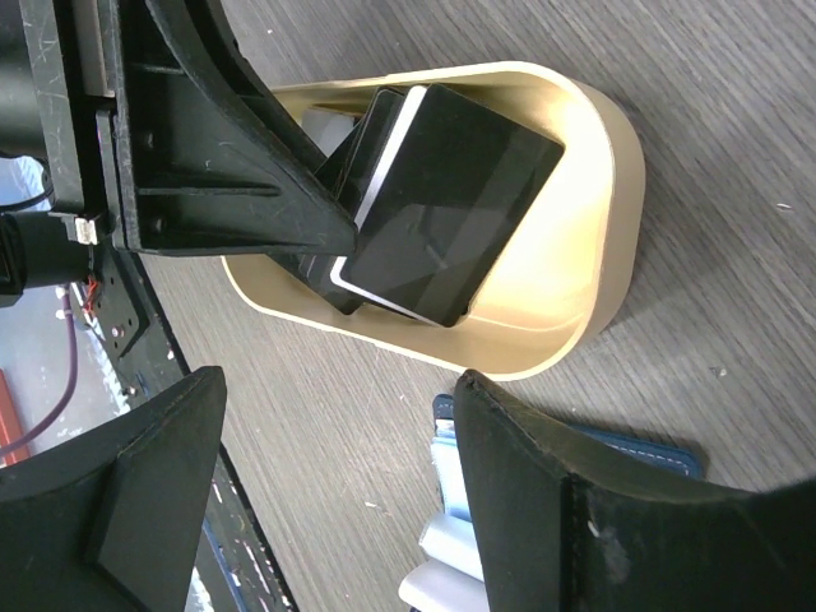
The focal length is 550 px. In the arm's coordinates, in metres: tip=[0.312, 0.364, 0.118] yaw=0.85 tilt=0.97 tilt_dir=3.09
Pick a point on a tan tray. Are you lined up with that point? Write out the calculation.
Tan tray: pixel (553, 290)
Going straight down, the gripper lands at: (493, 330)
Gap right in the image ≈ 0.020 m
Gap up in the image ≈ 0.016 m
Image right, in the arm's axes = (cos(yaw), sin(yaw)) = (cos(0.85), sin(0.85)) = (0.660, 0.751)
Image up, in the arm's axes = (-sin(yaw), cos(yaw)) = (-0.751, 0.660)
Move = gap right · image right + gap up · image up = 0.020 · (0.660, 0.751) + 0.016 · (-0.751, 0.660) = (0.001, 0.026) m
New position = tip + move = (0.312, 0.364) + (0.001, 0.026) = (0.313, 0.390) m
Distance to move = √(0.001² + 0.026²) = 0.026 m
Lined up (within 0.02 m)? 0.026 ≥ 0.02, so no
